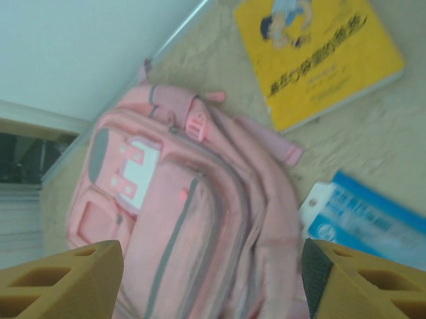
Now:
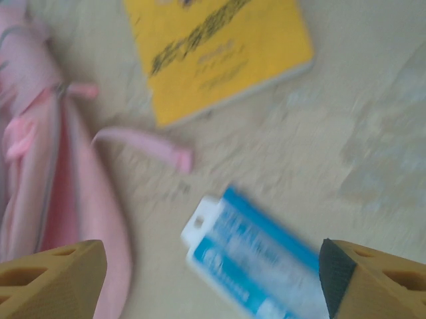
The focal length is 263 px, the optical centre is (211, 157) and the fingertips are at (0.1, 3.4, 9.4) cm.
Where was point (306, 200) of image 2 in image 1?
[410, 176]
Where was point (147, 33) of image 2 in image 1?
[265, 69]
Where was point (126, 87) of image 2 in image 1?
[247, 108]
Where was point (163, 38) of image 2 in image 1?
[279, 70]
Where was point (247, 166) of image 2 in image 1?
[353, 155]
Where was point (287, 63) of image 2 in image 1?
[383, 73]
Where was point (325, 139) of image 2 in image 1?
[421, 127]
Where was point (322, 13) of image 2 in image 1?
[409, 37]
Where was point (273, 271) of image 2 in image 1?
[385, 237]
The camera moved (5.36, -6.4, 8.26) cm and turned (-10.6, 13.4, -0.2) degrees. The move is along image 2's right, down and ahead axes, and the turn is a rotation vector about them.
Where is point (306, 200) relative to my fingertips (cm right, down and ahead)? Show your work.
In image 1: (410, 176)
Lens distortion: small
Without the rotation = (410, 176) rotated by (10.6, -13.4, 0.2) degrees = (327, 128)
Disparity in y = 128 - 200 = -72 px
Pixels from centre = 128 - 157 = -29 px
Depth = (focal length × move down - pixels from centre × move ahead) / disparity = (263 × (-6.4) - (-29) × 8.26) / (-72) = (-1683.2 - (-239.54)) / (-72) = -1443.66 / (-72) = 20.1 cm
Right of the camera = (x - centre x) × depth / focal length = (306 - 211) × 20.1 / 263 = 7.3 cm
Down from the camera = (y - centre y) × depth / focal length = (200 - 157) × 20.1 / 263 = 3.3 cm
Offset = (right, down, depth) - fingertips = (7.3, 3.3, 20.1) - (0.1, 3.4, 9.4) = (7.2, -0.1, 10.7) cm
If I closed now, would that point be between the fingertips? no
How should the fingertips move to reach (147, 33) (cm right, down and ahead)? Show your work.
In image 1: (265, 69)
Lens distortion: small
Without the rotation = (265, 69) rotated by (10.6, -13.4, 0.2) degrees = (205, 13)
Disparity in x = 205 - 147 = 58 px
Pixels from centre = 205 - 211 = -6 px
Depth = (focal length × move right - pixels from centre × move ahead) / disparity = (263 × 5.36 - (-6) × 8.26) / 58 = (1409.68 - (-49.56)) / 58 = 1459.24 / 58 = 25.2 cm
Right of the camera = (x - centre x) × depth / focal length = (147 - 211) × 25.2 / 263 = -6.1 cm
Down from the camera = (y - centre y) × depth / focal length = (33 - 157) × 25.2 / 263 = -11.9 cm
Offset = (right, down, depth) - fingertips = (-6.1, -11.9, 25.2) - (0.1, 3.4, 9.4) = (-6.2, -15.3, 15.8) cm
If I closed now, would that point be between the fingertips? no
